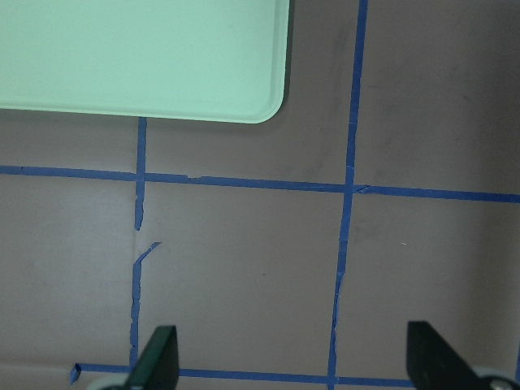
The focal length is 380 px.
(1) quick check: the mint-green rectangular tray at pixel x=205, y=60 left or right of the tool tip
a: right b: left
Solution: b
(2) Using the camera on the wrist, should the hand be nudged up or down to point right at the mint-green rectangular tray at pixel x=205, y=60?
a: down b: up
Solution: b
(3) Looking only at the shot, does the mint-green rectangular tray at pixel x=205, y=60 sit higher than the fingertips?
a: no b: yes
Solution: b
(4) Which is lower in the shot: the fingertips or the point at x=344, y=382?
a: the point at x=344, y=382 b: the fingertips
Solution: a
